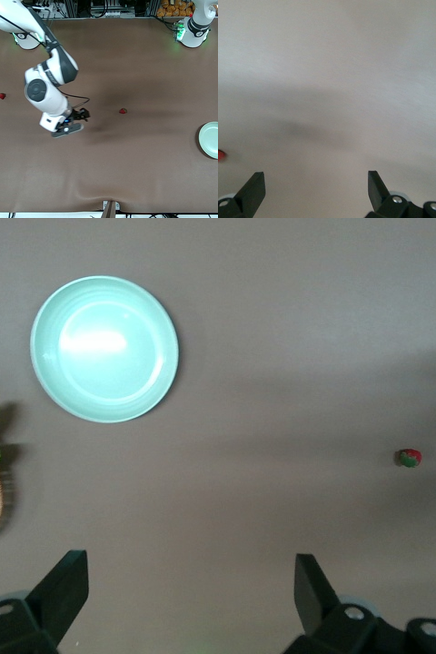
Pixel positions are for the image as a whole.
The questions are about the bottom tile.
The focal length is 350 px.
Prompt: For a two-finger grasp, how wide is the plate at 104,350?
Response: 20.1 cm

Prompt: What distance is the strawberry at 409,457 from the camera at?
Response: 58.0 cm

